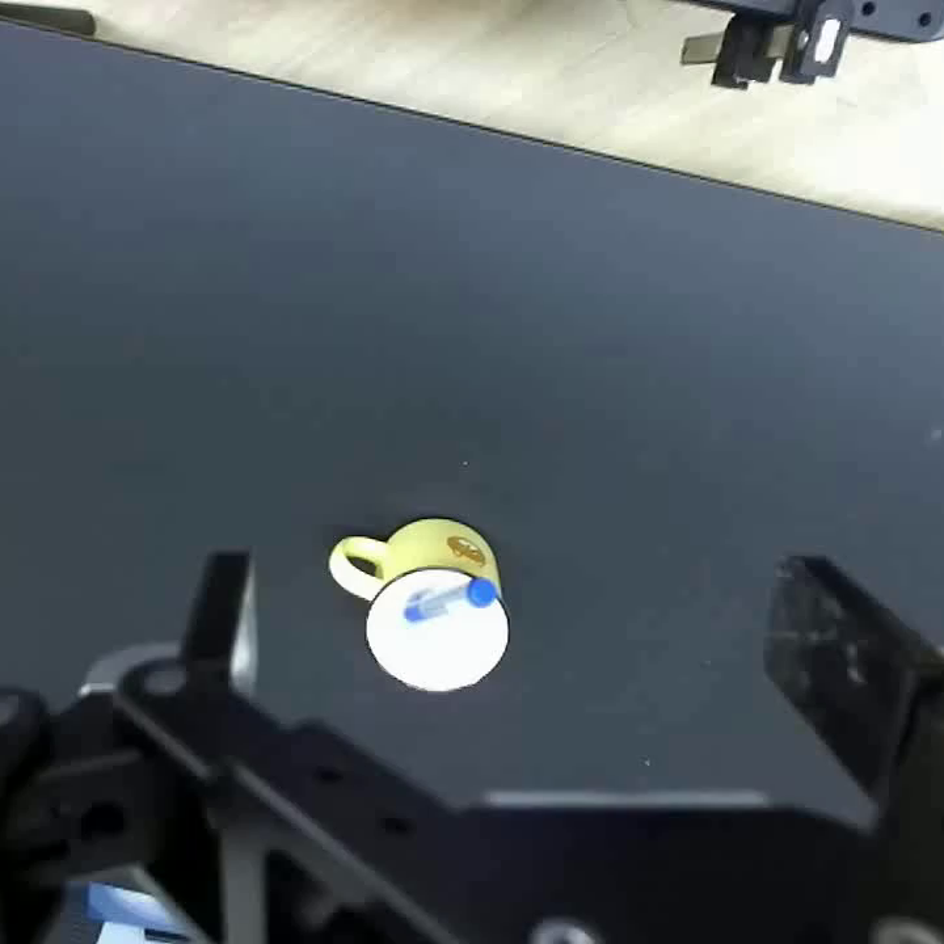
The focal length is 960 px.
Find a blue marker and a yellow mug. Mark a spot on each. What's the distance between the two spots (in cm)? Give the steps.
Blue marker: pixel (475, 594), depth: about 58.5 cm
Yellow mug: pixel (434, 542), depth: about 64.8 cm
Gap across the image: about 3.3 cm
Depth gap = 64.8 - 58.5 = 6.3 cm
Total distance = sqrt(gap across the image^2 + depth gap^2) = sqrt(3.3^2 + 6.3^2) = 7.1 cm
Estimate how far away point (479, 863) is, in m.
0.077
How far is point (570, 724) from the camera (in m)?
0.757
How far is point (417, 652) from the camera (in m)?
0.636
